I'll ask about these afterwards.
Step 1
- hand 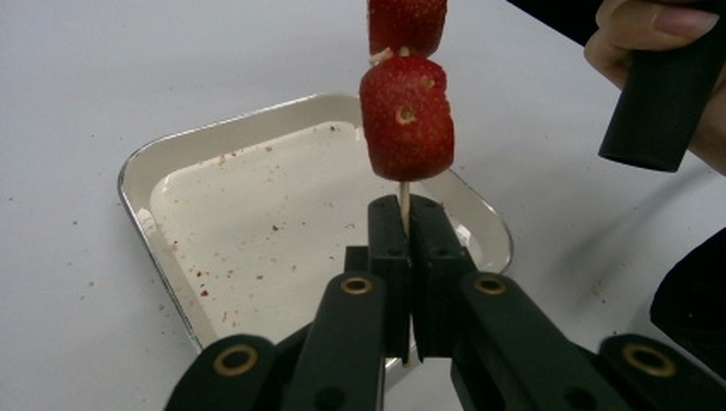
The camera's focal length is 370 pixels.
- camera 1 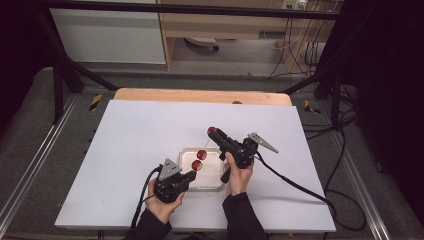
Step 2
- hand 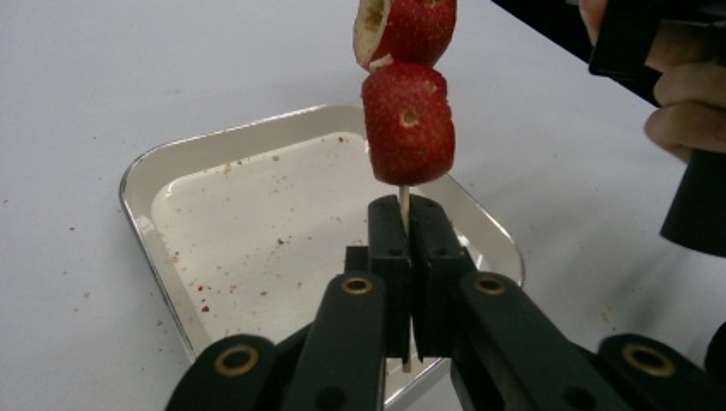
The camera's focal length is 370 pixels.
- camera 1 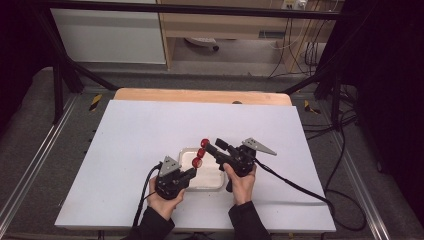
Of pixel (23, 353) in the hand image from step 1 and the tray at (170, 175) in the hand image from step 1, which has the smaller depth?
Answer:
Pixel (23, 353) in the hand image from step 1.
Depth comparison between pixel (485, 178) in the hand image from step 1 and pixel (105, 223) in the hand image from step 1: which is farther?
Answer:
Pixel (485, 178) in the hand image from step 1.
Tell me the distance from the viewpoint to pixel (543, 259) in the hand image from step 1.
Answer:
~20.5 centimetres.
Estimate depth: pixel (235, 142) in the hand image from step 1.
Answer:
~20.8 centimetres.
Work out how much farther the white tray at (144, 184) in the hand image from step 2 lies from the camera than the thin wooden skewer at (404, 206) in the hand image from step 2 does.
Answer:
~7.5 centimetres.
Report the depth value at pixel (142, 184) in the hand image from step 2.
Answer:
~16.9 centimetres.
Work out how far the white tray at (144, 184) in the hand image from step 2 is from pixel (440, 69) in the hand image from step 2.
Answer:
~26.1 centimetres.
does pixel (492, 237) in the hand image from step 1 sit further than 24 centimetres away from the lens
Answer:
No.
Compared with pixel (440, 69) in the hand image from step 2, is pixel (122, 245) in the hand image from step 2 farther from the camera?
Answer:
No.
